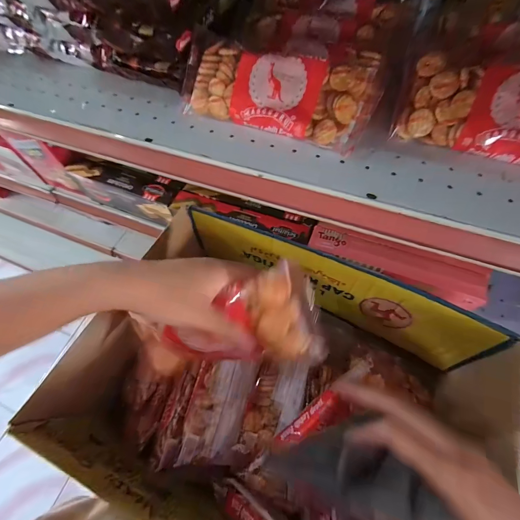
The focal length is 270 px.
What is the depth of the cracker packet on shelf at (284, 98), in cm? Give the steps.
Endpoints: (189, 57), (376, 106)
Real span ~ 20.7 cm
Span in pixels = sqrt((376 - 189)**2 + (106 - 57)**2) = 193 px
Depth = focal length * real span / span in pixels = 270 * 20.7 / 193 = 29.0 cm
